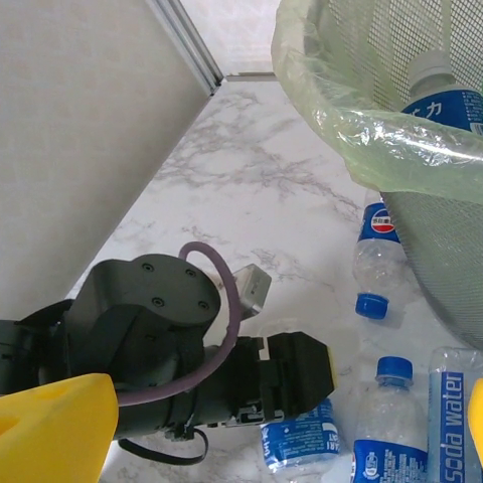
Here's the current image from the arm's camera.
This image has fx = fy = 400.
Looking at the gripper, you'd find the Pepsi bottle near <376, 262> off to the right in this shot.
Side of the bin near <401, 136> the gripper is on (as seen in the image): left
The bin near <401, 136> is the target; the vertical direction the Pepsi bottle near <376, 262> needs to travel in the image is up.
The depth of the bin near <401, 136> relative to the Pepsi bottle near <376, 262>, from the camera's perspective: closer.
